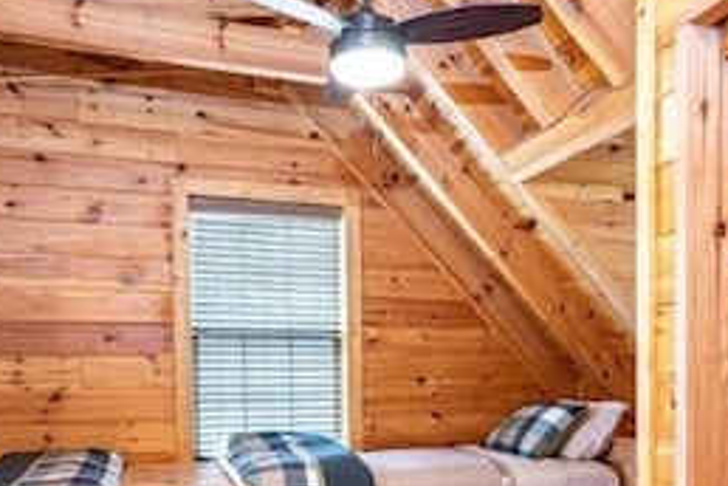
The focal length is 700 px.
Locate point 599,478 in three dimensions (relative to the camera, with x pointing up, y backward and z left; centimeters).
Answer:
(-112, -312, -112)

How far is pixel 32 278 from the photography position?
11.6 feet

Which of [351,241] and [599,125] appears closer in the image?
[599,125]

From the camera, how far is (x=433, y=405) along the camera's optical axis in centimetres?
393

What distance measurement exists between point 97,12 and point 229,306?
1496 mm

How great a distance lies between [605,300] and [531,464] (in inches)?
33.4

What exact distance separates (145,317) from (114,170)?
0.73 metres

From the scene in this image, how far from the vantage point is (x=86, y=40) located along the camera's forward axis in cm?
295

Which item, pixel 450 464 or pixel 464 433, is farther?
pixel 464 433

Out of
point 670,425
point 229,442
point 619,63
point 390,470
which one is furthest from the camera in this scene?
point 229,442

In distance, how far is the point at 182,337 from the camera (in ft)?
11.9

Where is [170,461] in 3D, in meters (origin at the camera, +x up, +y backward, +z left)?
(-1.13, -3.50, 0.97)

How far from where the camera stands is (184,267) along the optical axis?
3.71 meters

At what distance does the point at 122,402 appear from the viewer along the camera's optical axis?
3522 mm

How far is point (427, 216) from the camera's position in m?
4.00

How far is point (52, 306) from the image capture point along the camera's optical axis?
139 inches

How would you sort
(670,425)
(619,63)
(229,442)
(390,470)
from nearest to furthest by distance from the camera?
1. (670,425)
2. (619,63)
3. (390,470)
4. (229,442)

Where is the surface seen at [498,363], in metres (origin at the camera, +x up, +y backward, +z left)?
(-0.73, -4.09, -0.81)

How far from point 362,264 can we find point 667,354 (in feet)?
8.09

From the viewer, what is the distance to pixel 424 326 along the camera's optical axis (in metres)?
4.00

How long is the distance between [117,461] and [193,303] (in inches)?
38.1

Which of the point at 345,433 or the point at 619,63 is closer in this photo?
the point at 619,63

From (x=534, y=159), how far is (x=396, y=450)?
69.3 inches
